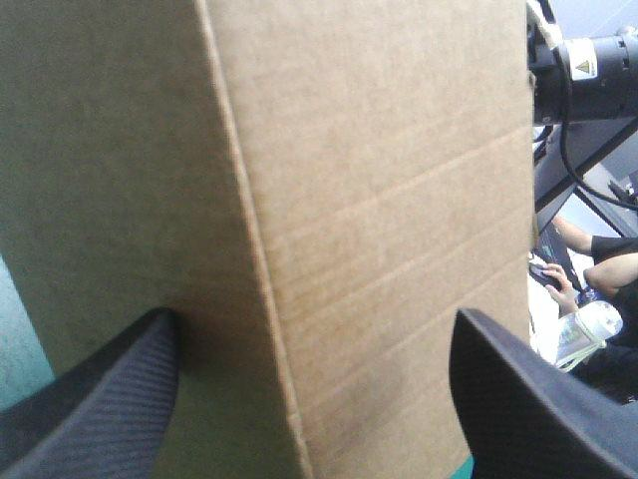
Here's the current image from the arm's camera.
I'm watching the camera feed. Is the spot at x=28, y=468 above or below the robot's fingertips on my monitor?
The spot at x=28, y=468 appears below the robot's fingertips in the image.
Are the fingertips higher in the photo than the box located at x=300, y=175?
No.
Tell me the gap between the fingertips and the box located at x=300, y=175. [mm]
Something like 43 millimetres.
